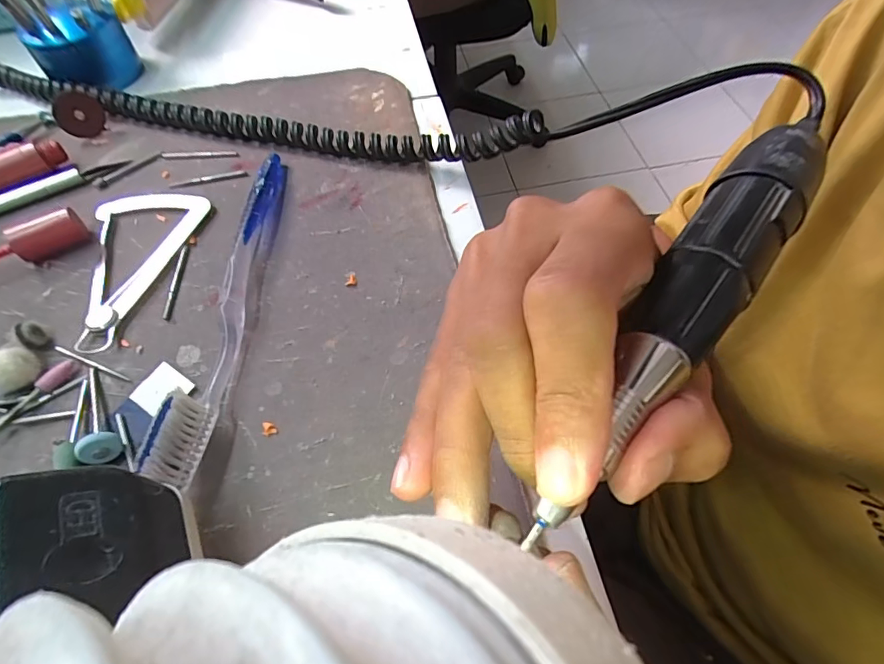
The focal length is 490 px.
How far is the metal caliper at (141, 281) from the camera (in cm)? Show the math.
Edge pixels: (195, 195), (77, 351)
Actual size across the view ≈ 9.6 cm
Size in the image = √((195 - 77)² + (351 - 195)²) = 196 px
Distance from the camera = focal length × actual size / size in the image = 490 × 9.6 / 196 = 24.0 cm
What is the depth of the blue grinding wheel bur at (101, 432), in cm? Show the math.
Edge pixels: (98, 372), (80, 463)
Actual size across the view ≈ 3.7 cm
Size in the image = √((98 - 80)² + (463 - 372)²) = 93 px
Distance from the camera = focal length × actual size / size in the image = 490 × 3.7 / 93 = 19.5 cm
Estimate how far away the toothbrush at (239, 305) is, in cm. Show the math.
Edge pixels: (287, 166), (152, 481)
Actual size across the view ≈ 15.3 cm
Size in the image = √((287 - 152)² + (481 - 166)²) = 343 px
Distance from the camera = focal length × actual size / size in the image = 490 × 15.3 / 343 = 21.9 cm
